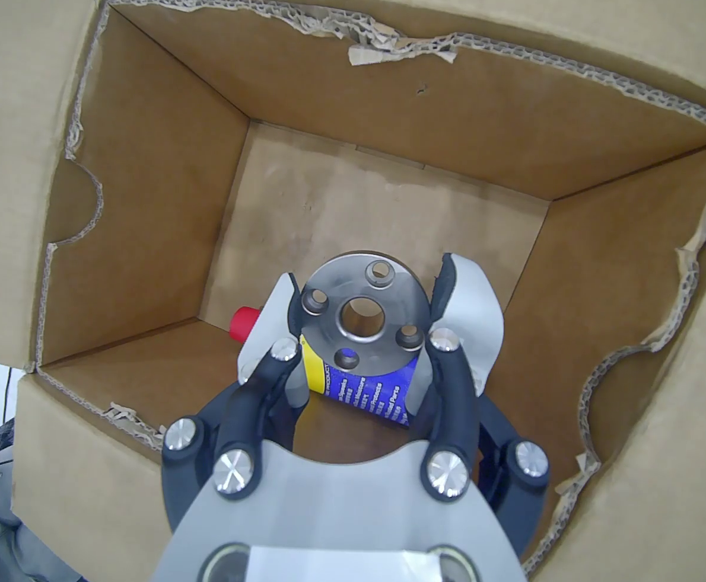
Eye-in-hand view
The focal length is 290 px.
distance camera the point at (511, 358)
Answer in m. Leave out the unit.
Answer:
0.207
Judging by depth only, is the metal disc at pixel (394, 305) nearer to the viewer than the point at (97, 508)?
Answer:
Yep.
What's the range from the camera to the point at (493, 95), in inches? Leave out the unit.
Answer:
4.7
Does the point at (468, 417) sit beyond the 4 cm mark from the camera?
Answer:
Yep.
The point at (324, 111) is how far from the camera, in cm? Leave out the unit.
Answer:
19.7
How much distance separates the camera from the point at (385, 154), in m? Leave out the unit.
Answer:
0.244
